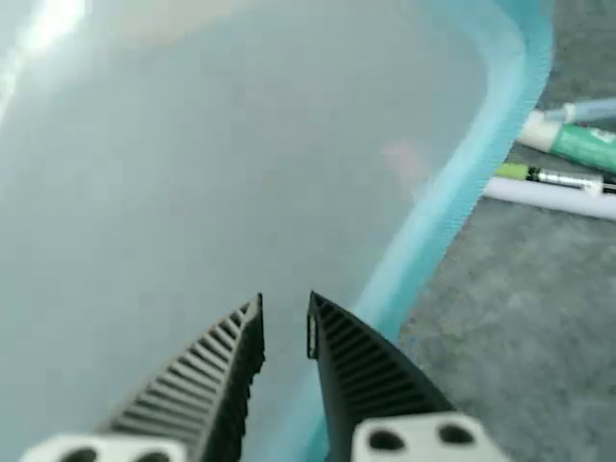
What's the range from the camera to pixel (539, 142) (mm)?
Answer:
245 mm, roughly.
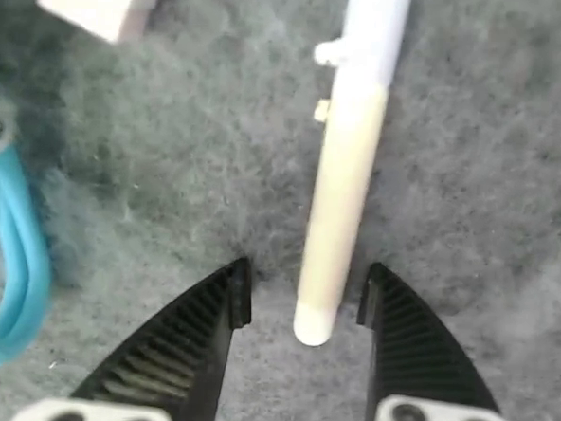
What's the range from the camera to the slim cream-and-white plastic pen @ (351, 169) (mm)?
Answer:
102 mm, roughly.
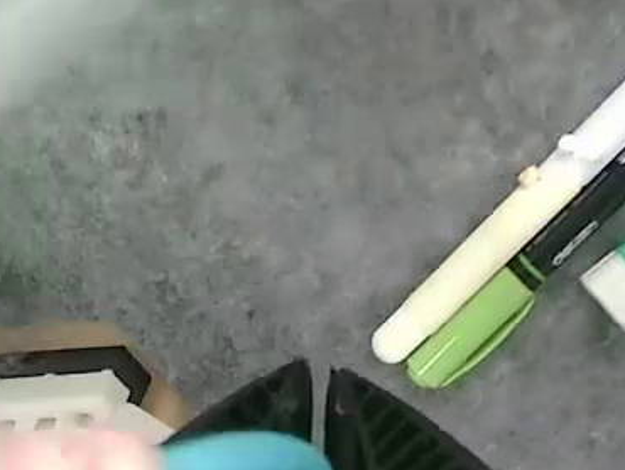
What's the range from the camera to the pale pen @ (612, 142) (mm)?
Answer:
191 mm, roughly.
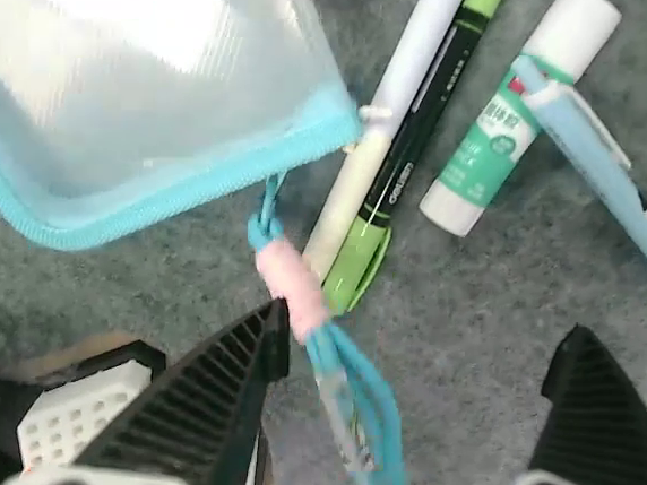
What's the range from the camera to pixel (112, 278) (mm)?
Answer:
202 mm, roughly.
